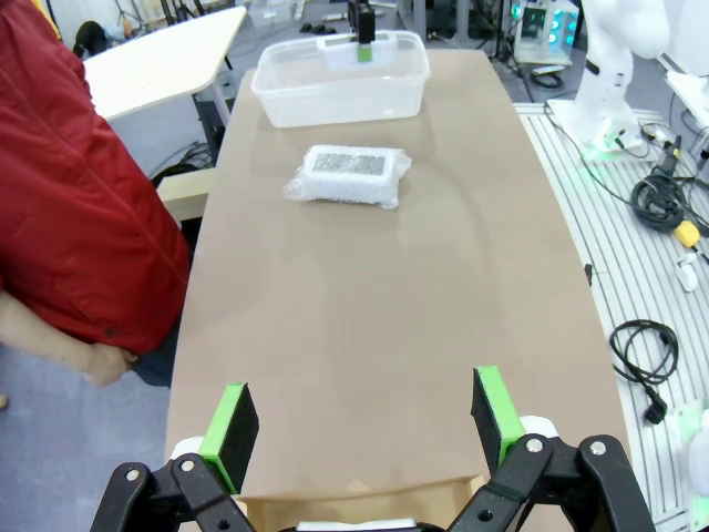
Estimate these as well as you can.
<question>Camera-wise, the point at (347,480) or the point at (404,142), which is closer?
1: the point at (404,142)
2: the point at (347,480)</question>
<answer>2</answer>
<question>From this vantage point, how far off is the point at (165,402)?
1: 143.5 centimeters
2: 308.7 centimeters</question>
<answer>1</answer>
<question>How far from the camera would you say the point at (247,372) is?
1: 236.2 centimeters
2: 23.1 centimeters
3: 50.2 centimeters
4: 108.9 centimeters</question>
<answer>3</answer>
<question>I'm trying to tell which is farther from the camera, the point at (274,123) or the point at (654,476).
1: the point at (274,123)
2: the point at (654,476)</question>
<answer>1</answer>
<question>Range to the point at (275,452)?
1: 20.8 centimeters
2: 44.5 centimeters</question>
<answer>2</answer>
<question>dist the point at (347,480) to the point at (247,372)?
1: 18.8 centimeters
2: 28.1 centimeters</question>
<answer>1</answer>
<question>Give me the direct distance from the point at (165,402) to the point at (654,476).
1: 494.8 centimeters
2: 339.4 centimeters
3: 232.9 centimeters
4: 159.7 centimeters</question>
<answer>4</answer>
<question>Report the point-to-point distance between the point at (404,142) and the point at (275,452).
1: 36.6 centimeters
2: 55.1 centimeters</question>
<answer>2</answer>
